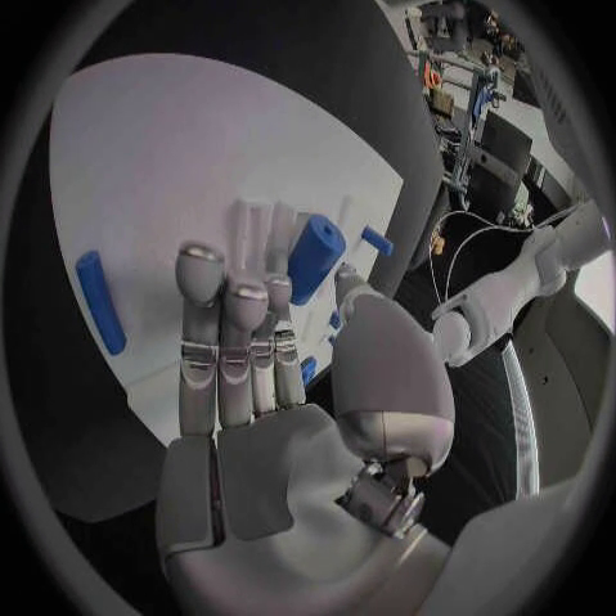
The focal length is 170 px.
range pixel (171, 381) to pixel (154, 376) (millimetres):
17
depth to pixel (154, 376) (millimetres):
105
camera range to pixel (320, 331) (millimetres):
284
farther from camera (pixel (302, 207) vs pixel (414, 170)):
pixel (414, 170)
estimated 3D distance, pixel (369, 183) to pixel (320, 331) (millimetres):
190
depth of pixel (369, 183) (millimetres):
179
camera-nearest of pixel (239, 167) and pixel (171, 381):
pixel (239, 167)
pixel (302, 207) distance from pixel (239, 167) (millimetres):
61
